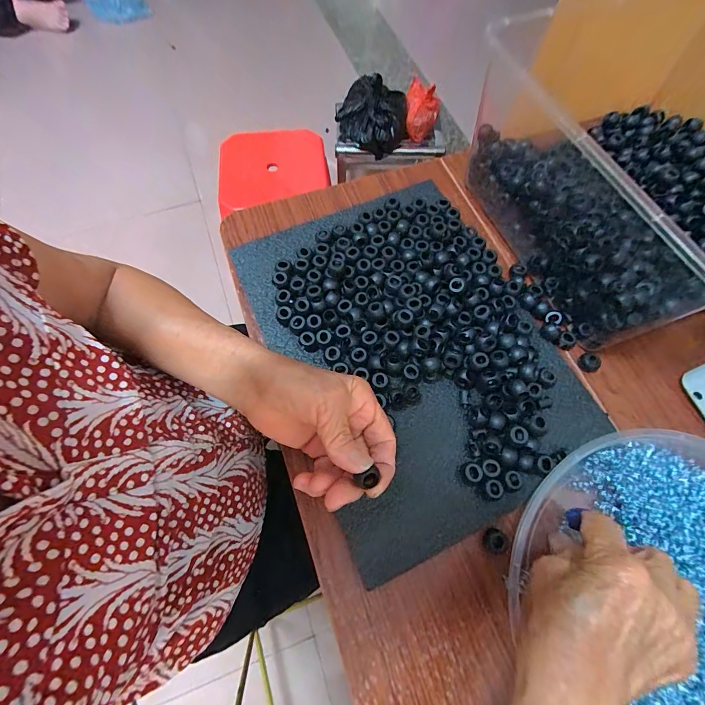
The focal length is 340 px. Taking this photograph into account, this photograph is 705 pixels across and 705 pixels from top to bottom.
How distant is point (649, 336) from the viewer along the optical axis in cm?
34.3

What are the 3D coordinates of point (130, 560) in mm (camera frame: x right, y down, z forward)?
(-137, 129, 210)

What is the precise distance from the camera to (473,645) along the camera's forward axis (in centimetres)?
24.7

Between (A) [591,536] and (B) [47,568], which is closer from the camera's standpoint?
(B) [47,568]

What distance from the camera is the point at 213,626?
0.304 meters

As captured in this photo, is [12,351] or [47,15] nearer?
[12,351]

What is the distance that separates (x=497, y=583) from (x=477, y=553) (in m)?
0.025

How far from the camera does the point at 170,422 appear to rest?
0.281 meters

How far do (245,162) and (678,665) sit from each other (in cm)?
96.8

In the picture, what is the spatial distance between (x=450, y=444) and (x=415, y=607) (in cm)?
12.3

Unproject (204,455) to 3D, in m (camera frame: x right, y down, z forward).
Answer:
(-0.127, 0.088, 0.292)

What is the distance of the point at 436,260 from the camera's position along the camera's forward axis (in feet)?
1.132

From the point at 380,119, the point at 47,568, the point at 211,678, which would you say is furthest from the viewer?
the point at 380,119

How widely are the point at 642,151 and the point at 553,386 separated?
32.1 centimetres

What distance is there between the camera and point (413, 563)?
0.846 feet

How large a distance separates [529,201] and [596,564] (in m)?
0.295

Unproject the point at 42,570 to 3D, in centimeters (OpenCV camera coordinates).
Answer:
(-15.9, 11.2, 17.4)

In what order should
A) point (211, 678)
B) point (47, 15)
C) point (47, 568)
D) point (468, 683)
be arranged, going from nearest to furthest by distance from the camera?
point (47, 568)
point (468, 683)
point (211, 678)
point (47, 15)

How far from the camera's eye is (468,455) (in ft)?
0.931

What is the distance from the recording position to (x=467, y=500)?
274 millimetres

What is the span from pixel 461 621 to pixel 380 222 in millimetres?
360

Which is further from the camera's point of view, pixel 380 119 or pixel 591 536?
pixel 380 119

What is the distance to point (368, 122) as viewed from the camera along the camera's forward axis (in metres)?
0.867
